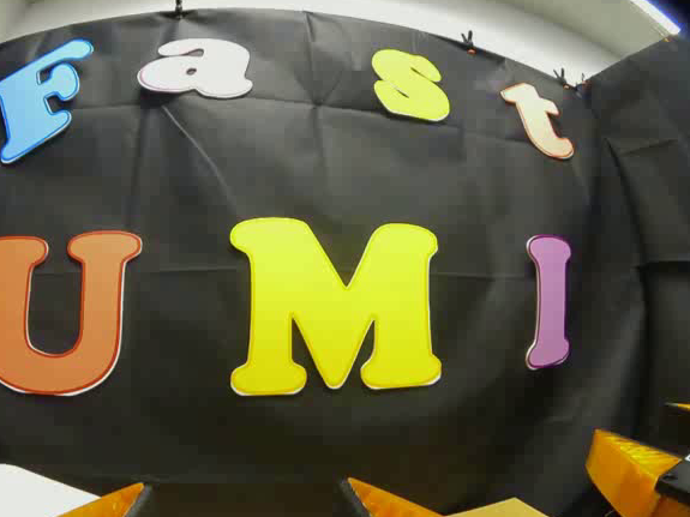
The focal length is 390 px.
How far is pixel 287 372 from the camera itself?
1.763 feet

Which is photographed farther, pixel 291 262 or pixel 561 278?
pixel 561 278

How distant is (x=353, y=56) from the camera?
2.558 feet

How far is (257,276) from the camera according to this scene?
565 millimetres

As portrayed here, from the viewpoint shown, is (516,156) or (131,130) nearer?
(131,130)

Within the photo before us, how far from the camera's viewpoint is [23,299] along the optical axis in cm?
44.9

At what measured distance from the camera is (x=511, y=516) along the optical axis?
1.884 ft

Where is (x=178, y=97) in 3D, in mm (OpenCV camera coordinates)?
(-290, -370, 637)

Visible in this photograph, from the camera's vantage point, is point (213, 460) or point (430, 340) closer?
point (213, 460)

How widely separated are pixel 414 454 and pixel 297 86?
0.801 m

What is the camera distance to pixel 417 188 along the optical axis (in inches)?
27.04

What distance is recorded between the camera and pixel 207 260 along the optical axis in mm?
556

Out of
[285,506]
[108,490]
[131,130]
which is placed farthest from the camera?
[131,130]

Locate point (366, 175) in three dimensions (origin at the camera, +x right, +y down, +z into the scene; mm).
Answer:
(43, -168, 674)

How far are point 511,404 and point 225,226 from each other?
24.83 inches

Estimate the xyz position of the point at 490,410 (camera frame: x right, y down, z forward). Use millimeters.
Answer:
(283, 294, 622)

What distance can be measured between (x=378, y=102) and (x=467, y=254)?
38.7 centimetres

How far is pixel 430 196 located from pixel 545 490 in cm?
76.6

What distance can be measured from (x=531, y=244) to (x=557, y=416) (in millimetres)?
410

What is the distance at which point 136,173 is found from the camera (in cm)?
57.4

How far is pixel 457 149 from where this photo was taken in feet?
2.476

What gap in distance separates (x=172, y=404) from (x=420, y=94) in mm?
851

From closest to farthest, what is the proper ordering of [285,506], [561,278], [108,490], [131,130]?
1. [108,490]
2. [285,506]
3. [131,130]
4. [561,278]
